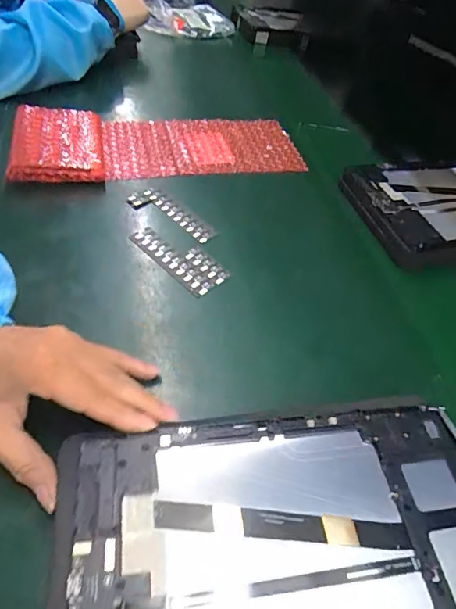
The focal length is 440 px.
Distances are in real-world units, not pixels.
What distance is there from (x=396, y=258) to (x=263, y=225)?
14.6cm

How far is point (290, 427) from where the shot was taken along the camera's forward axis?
294 millimetres

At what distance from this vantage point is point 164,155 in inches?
20.36

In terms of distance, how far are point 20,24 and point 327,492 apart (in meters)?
0.62

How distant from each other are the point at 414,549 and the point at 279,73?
2.687ft

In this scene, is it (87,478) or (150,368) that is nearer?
(87,478)

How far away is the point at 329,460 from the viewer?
28.3cm

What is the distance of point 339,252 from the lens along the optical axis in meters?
0.49

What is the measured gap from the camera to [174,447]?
27.8 centimetres

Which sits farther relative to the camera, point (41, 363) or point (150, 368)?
point (150, 368)

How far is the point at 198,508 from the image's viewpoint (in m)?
0.26

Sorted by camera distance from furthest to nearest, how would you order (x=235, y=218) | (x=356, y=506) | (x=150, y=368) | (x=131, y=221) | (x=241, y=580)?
(x=235, y=218) > (x=131, y=221) > (x=150, y=368) > (x=356, y=506) > (x=241, y=580)

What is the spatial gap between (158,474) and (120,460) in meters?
0.02

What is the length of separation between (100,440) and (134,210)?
0.832ft

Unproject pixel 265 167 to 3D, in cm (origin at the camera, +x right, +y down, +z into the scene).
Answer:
(4.6, -16.9, 53.4)

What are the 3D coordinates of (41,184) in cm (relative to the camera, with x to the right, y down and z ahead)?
(-19.5, -12.6, 45.8)

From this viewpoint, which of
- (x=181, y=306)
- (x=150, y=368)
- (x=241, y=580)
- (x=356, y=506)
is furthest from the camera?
(x=181, y=306)

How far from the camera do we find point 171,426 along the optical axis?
0.28m

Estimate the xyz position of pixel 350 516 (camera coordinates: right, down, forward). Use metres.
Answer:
(0.070, 0.121, 0.265)

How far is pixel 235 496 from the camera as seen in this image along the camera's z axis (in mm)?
265

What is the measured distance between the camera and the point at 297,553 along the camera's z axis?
249 mm

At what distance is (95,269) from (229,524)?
24.4 cm

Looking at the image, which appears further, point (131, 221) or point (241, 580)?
point (131, 221)
